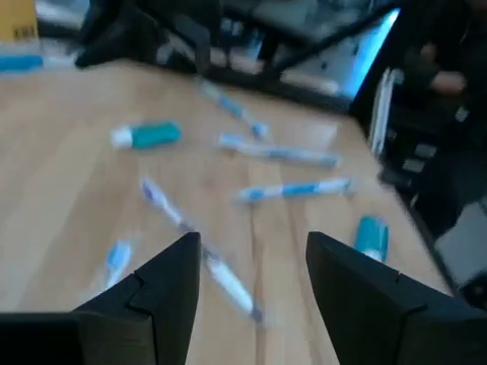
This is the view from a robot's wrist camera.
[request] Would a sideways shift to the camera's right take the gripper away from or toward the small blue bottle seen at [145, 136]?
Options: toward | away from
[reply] away from
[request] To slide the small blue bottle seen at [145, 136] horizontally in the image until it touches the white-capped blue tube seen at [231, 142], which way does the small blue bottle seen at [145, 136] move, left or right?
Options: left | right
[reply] right
